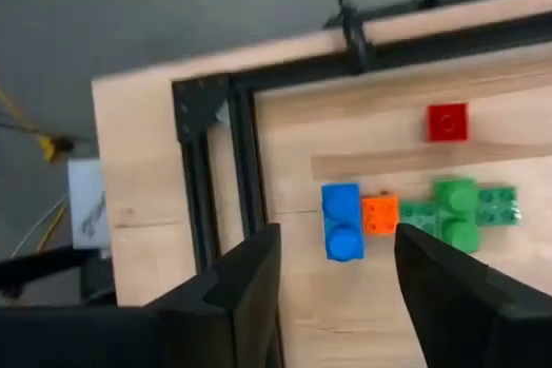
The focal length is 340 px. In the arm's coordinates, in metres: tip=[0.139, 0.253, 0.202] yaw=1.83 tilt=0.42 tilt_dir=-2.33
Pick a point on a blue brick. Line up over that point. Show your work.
Blue brick: at (341, 220)
Where the gripper would land: (374, 204)
Error right in the image ≈ -0.025 m
Error up in the image ≈ -0.012 m
Image right, in the arm's axes = (cos(yaw), sin(yaw)) = (cos(1.83), sin(1.83)) = (-0.256, 0.967)
Image up, in the arm's axes = (-sin(yaw), cos(yaw)) = (-0.967, -0.256)
Move = error right × image right + error up × image up = -0.025 × (-0.256, 0.967) + (-0.012) × (-0.967, -0.256) = (0.018, -0.021) m
Target = tip + move = (0.139, 0.253) + (0.018, -0.021) = (0.157, 0.232) m
Distance to move = √(0.018² + (-0.021)²) = 0.028 m
Lined up before the move (within 0.02 m)? 0.028 ≥ 0.02, so no
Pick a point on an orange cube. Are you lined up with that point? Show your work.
Orange cube: at (378, 214)
Where the gripper would land: (374, 204)
Error right in the image ≈ 0.004 m
Error up in the image ≈ -0.009 m
Image right, in the arm's axes = (cos(yaw), sin(yaw)) = (cos(1.83), sin(1.83)) = (-0.256, 0.967)
Image up, in the arm's axes = (-sin(yaw), cos(yaw)) = (-0.967, -0.256)
Move = error right × image right + error up × image up = 0.004 × (-0.256, 0.967) + (-0.009) × (-0.967, -0.256) = (0.008, 0.006) m
Target = tip + move = (0.139, 0.253) + (0.008, 0.006) = (0.147, 0.259) m
Distance to move = √(0.008² + 0.006²) = 0.010 m
Lined up (within 0.02 m)? 0.010 < 0.02, so yes
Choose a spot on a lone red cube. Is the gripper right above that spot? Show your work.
Lone red cube: at (448, 122)
Where the gripper would land: (374, 204)
Error right in the image ≈ 0.062 m
Error up in the image ≈ 0.069 m
Image right, in the arm's axes = (cos(yaw), sin(yaw)) = (cos(1.83), sin(1.83)) = (-0.256, 0.967)
Image up, in the arm's axes = (-sin(yaw), cos(yaw)) = (-0.967, -0.256)
Move = error right × image right + error up × image up = 0.062 × (-0.256, 0.967) + 0.069 × (-0.967, -0.256) = (-0.083, 0.042) m
Target = tip + move = (0.139, 0.253) + (-0.083, 0.042) = (0.056, 0.295) m
Distance to move = √((-0.083)² + 0.042²) = 0.093 m
Lined up (within 0.02 m)? 0.093 ≥ 0.02, so no
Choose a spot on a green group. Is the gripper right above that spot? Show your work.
Green group: at (461, 208)
Where the gripper would land: (374, 204)
Error right in the image ≈ 0.071 m
Error up in the image ≈ -0.001 m
Image right, in the arm's axes = (cos(yaw), sin(yaw)) = (cos(1.83), sin(1.83)) = (-0.256, 0.967)
Image up, in the arm's axes = (-sin(yaw), cos(yaw)) = (-0.967, -0.256)
Move = error right × image right + error up × image up = 0.071 × (-0.256, 0.967) + (-0.001) × (-0.967, -0.256) = (-0.017, 0.069) m
Target = tip + move = (0.139, 0.253) + (-0.017, 0.069) = (0.122, 0.322) m
Distance to move = √((-0.017)² + 0.069²) = 0.071 m
Lined up (within 0.02 m)? 0.071 ≥ 0.02, so no
